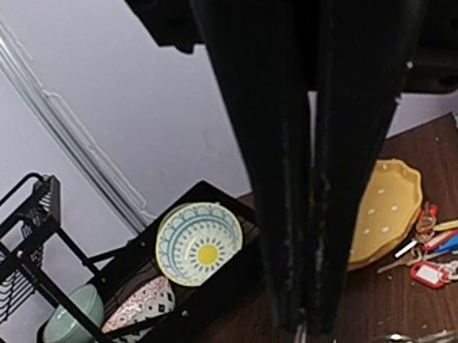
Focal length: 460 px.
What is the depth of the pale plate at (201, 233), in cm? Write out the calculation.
Physical size ≈ 12.3 cm
Edge pixels: (162, 270), (228, 210)
Size in the image = √((228 − 162)² + (270 − 210)²) = 89 px
Distance from the camera = focal length × physical size / size in the image = 460 × 12.3 / 89 = 63.6 cm
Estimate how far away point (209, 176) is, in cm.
89.4
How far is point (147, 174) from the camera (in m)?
0.919
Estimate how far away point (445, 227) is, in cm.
48.4
